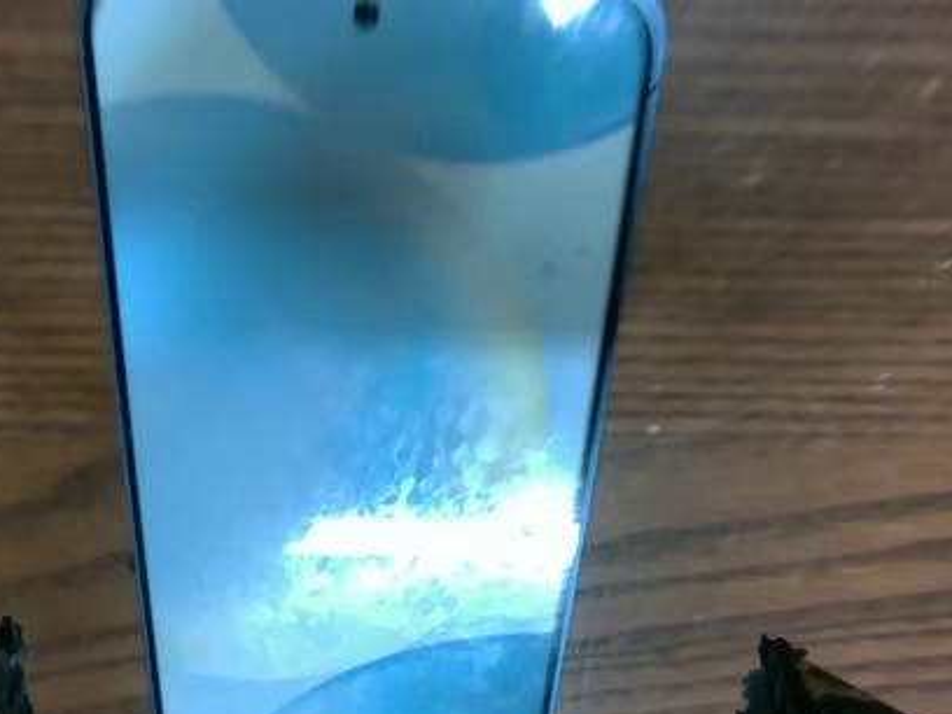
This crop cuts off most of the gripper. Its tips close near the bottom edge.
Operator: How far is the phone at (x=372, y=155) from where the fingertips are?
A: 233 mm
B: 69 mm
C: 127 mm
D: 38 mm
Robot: B
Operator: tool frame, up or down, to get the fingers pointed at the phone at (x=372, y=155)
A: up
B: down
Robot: A
